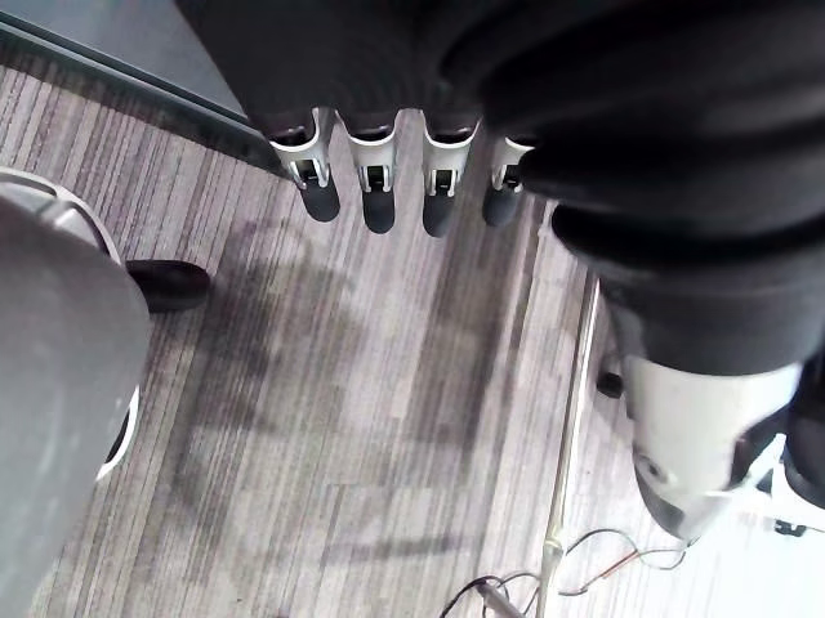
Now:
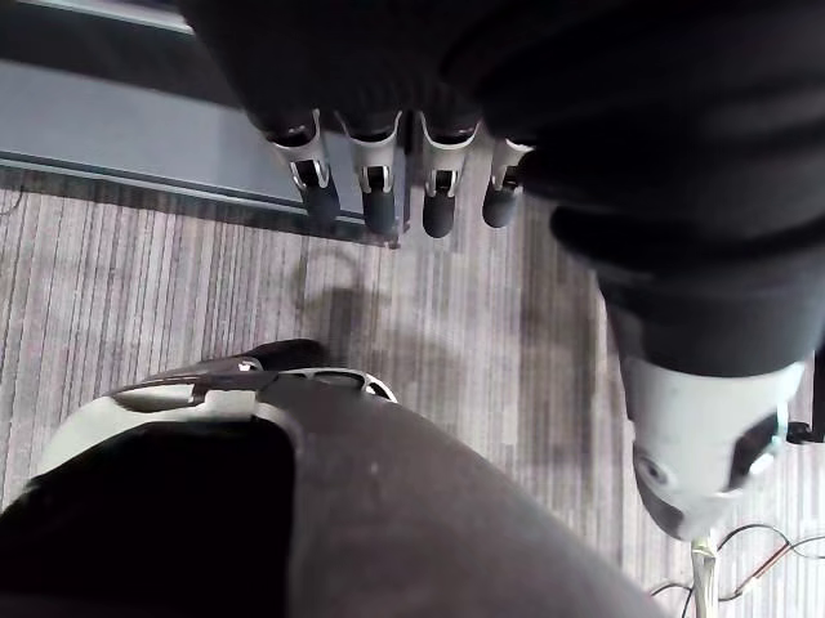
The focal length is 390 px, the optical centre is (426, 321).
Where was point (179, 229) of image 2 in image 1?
[53, 103]
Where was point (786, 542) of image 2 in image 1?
[635, 550]
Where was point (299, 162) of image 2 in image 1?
on the gripper
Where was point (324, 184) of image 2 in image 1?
on the gripper
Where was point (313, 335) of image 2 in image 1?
[200, 261]
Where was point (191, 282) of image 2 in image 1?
[56, 167]
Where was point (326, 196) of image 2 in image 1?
on the gripper
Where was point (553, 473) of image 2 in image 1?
[434, 451]
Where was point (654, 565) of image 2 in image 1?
[512, 553]
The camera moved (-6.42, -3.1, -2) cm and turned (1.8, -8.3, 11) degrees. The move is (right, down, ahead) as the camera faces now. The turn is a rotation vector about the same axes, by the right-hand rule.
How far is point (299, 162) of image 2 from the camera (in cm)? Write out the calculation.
Match in image 1: it moves with the camera, so can't triangulate
Estimated depth ~ 13.6 cm
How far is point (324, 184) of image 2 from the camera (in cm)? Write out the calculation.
Match in image 1: it moves with the camera, so can't triangulate
Estimated depth ~ 15.4 cm
